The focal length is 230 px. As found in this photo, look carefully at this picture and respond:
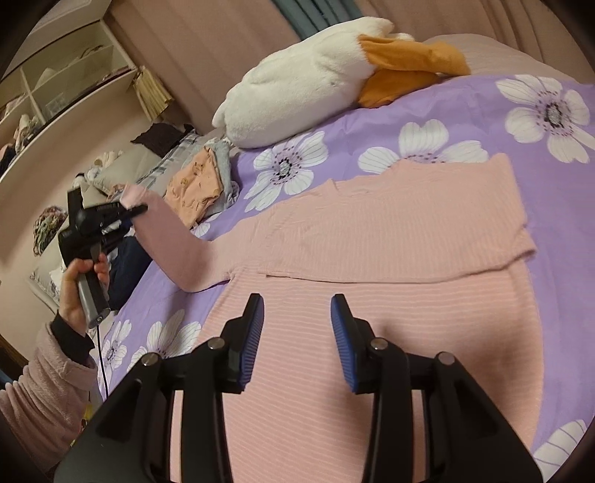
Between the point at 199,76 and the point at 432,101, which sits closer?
the point at 432,101

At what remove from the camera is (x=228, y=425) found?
16.8 cm

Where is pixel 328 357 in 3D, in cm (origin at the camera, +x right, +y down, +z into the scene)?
(2.6, 9.8, 17.9)

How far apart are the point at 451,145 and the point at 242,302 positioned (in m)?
0.384

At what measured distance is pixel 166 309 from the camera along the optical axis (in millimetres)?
399

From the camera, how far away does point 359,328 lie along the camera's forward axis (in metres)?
0.090

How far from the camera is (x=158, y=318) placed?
39.7 cm

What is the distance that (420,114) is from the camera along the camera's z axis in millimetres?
299

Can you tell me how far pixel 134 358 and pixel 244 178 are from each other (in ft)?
1.745

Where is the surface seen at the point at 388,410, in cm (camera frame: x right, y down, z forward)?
(2.4, 4.5, 4.6)

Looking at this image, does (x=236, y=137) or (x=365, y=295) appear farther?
(x=236, y=137)

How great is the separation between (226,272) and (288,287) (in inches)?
5.34

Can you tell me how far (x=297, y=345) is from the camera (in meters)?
0.203

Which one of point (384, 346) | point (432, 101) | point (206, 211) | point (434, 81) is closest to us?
point (384, 346)

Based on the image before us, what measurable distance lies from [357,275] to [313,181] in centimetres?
24.6

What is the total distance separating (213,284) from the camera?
0.356m

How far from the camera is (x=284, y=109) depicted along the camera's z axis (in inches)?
16.17

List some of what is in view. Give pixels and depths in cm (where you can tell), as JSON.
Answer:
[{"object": "purple floral bedspread", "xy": [521, 149]}, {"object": "white plush duck", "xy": [298, 93], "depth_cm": 37.6}]
